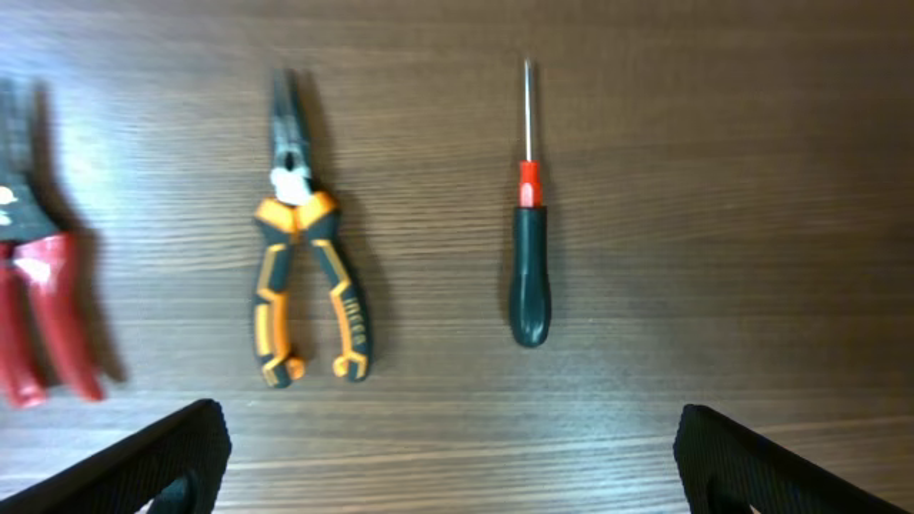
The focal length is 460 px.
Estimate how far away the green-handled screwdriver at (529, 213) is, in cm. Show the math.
Actual span ≈ 15.0 cm
Edges: (529, 60), (529, 346)
Apparent span = 346 - 60 = 286 px
Depth = focal length * actual span / apparent span = 460 * 15.0 / 286 = 24.1 cm
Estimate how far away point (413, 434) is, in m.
0.278
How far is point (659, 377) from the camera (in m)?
0.277
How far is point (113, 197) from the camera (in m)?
0.245
